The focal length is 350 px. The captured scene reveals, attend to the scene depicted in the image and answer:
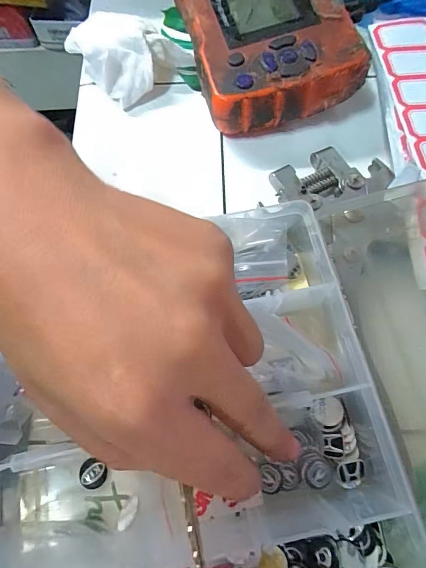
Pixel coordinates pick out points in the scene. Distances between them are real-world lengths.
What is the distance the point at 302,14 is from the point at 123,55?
0.115m

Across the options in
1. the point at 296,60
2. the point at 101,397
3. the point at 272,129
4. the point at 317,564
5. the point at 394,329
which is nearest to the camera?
the point at 101,397

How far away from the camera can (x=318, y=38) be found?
20.6 centimetres

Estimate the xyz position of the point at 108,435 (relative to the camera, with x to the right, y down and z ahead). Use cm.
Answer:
(-2.6, 3.8, 8.8)

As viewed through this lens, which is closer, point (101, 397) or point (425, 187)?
point (101, 397)

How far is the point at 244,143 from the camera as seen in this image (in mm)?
234

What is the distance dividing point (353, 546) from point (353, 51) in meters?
0.250

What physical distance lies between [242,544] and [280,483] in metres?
0.029

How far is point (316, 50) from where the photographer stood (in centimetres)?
20.2

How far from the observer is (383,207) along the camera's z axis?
0.615 ft

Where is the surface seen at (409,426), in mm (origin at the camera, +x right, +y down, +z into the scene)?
(98, 71, 174)

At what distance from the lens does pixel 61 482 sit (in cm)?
16.6

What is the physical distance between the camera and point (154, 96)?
0.246m

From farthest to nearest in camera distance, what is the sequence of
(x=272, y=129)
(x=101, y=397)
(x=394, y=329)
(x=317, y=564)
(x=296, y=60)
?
(x=272, y=129) > (x=296, y=60) > (x=394, y=329) > (x=317, y=564) > (x=101, y=397)

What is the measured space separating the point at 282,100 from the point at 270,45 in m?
0.035

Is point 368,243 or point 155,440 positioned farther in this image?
point 368,243

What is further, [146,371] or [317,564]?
[317,564]

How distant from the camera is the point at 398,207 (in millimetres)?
186

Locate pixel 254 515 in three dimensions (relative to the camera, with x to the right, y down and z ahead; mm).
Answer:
(18, 103, 155)

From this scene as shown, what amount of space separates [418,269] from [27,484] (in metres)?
0.217

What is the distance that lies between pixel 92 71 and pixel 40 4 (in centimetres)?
29.3

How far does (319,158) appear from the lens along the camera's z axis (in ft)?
0.707

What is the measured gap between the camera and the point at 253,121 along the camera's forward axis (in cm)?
21.6
